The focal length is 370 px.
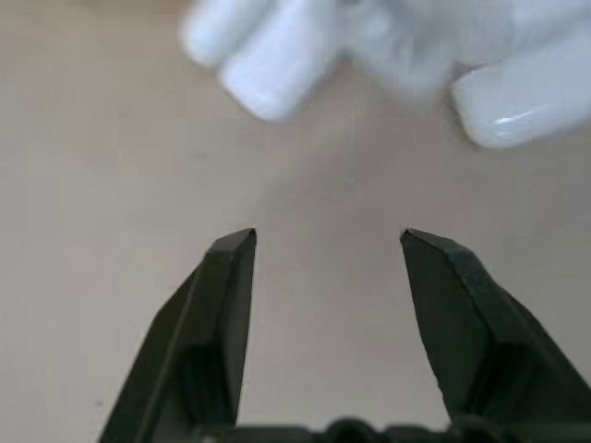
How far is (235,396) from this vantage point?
0.072m

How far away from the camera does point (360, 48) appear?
0.140 meters

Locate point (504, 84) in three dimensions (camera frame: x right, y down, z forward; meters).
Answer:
(0.073, -0.048, 0.123)

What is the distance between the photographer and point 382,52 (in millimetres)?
138

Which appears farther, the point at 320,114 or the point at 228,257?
the point at 320,114

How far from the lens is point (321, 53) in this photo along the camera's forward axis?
0.135 m

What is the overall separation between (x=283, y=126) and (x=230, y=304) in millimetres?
99

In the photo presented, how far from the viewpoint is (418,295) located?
0.298 ft

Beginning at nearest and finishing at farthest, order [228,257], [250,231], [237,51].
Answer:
[228,257] < [250,231] < [237,51]

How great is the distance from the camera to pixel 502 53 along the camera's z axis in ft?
0.416

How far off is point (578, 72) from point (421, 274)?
9.3 cm

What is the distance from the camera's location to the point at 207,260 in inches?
2.91

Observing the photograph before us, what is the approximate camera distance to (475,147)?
13.4 centimetres

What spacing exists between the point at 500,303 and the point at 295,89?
10.7 centimetres

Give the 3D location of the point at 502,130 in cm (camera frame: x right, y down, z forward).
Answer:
(7.3, -3.2, 12.4)

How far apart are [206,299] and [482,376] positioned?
5.2cm

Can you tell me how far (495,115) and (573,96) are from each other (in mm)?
24

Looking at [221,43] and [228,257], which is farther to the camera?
[221,43]

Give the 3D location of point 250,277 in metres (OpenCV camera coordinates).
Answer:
(-0.011, 0.014, 0.094)

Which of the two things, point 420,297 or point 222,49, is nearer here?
point 420,297

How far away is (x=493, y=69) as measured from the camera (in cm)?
12.5

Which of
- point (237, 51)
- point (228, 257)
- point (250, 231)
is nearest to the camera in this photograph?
point (228, 257)

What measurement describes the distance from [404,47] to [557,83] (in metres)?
0.053
